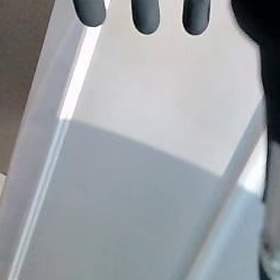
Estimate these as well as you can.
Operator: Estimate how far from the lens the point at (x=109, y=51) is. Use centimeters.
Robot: 23.0 cm, roughly.
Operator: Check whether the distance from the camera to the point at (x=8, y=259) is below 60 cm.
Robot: Yes
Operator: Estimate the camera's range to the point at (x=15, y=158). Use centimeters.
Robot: 31.6 cm from the camera.
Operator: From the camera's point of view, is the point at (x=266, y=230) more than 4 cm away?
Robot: Yes
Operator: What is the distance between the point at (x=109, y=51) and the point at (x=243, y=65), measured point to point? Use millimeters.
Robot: It's about 87 mm.
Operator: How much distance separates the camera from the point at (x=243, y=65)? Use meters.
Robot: Estimated at 0.194 m.
